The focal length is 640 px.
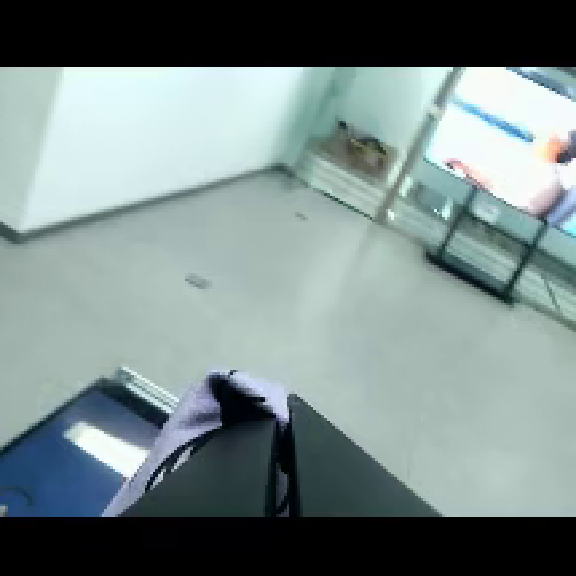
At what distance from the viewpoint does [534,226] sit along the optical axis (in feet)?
11.954

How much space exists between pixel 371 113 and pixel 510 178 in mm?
913

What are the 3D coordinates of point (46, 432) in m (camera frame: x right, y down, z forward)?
(-0.396, 0.238, 1.041)

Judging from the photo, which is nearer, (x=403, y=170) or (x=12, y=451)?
(x=12, y=451)

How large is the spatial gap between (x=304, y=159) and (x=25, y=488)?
3435 millimetres

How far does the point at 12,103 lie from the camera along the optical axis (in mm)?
2107

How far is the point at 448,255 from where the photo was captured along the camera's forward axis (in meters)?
3.920

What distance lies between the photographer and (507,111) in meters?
3.439

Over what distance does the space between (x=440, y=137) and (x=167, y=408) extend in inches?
111.04

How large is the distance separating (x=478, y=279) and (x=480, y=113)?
0.970m

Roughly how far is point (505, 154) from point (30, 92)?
2.443 meters

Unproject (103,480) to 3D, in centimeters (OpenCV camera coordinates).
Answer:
(-29.1, 30.5, 100.1)

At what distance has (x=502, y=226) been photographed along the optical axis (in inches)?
146.19

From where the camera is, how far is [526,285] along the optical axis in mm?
3804

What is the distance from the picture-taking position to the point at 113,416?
45.43 inches

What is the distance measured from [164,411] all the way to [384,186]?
2.975m

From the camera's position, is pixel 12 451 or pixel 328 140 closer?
pixel 12 451

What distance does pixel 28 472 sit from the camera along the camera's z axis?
951mm

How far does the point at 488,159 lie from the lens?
3528 millimetres

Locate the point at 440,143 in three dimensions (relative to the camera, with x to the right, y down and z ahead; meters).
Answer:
(0.849, -0.806, 3.624)

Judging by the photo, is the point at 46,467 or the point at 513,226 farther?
the point at 513,226
